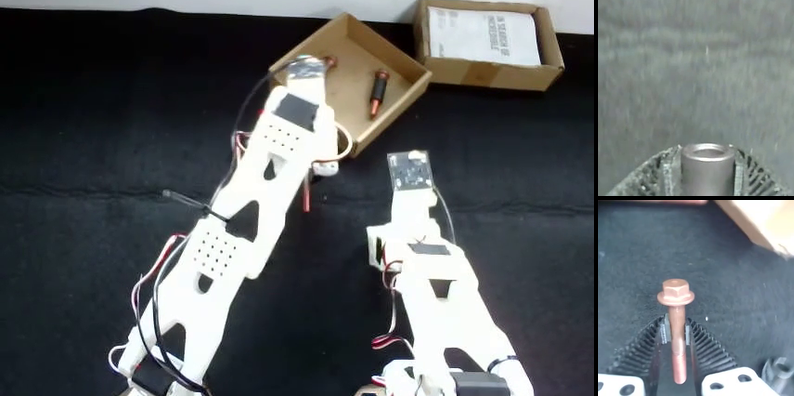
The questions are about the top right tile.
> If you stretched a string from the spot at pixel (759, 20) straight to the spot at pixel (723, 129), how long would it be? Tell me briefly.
Close to 0.049 metres.
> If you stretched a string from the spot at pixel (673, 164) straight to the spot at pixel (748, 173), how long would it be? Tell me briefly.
Close to 0.026 metres.
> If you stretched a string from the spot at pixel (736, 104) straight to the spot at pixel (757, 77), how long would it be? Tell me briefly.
Close to 0.014 metres.
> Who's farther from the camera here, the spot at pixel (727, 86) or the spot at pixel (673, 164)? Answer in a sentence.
The spot at pixel (727, 86) is further away.
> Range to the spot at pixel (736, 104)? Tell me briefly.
Roughly 0.145 metres.
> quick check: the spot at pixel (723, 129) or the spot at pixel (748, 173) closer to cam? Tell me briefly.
The spot at pixel (748, 173).
